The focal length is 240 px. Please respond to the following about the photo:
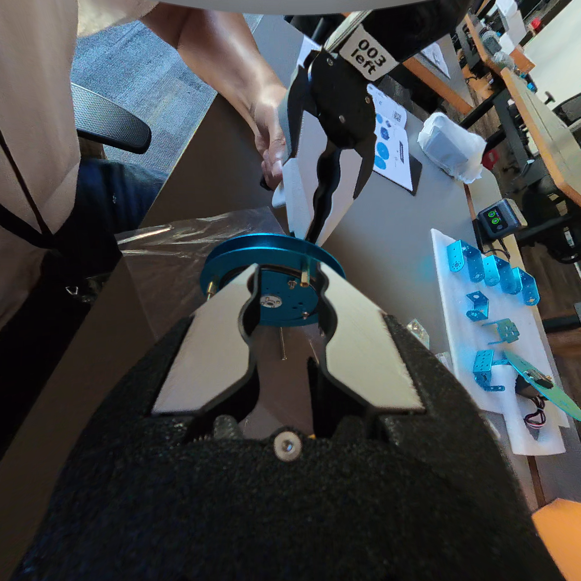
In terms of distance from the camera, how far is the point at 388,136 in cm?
53.1

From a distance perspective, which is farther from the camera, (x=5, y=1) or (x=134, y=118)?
(x=134, y=118)

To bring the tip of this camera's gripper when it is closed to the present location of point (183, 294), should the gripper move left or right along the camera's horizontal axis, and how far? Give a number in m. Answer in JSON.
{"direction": "left", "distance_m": 0.103}

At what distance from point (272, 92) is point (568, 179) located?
167.1 cm

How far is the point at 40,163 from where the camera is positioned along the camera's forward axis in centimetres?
22.0

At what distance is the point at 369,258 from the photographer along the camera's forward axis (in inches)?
14.52

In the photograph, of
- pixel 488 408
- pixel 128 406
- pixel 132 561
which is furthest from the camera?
pixel 488 408

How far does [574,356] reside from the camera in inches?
85.61

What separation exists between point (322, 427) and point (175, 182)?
1.003ft

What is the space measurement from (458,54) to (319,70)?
3958 mm

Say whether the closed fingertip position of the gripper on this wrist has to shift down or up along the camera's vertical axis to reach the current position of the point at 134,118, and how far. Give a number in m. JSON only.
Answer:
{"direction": "up", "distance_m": 0.282}

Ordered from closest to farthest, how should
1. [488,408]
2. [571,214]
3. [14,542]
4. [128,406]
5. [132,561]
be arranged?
[132,561] < [128,406] < [14,542] < [488,408] < [571,214]

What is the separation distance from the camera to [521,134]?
1.487m

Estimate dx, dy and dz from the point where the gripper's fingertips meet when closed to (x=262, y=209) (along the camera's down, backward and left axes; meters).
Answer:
(-0.090, -0.165, 0.036)

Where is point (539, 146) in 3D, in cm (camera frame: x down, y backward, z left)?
(-74.9, -126.8, -129.8)

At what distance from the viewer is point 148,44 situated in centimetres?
137.4

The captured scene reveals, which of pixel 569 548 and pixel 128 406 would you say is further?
pixel 569 548

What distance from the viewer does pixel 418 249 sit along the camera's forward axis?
43.3cm

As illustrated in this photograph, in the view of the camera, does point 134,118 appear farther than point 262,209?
Yes

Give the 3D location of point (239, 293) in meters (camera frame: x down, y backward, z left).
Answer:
(0.001, -0.106, 0.022)

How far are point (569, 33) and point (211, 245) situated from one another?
7350 millimetres

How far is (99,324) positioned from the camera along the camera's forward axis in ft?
0.653

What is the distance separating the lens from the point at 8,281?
23.0 centimetres

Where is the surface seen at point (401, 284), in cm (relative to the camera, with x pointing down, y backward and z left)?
(-0.9, -37.7, -17.1)

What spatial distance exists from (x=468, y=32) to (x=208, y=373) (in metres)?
3.773

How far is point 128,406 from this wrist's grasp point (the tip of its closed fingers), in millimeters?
108

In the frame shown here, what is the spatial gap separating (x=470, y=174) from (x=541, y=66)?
655.7 centimetres
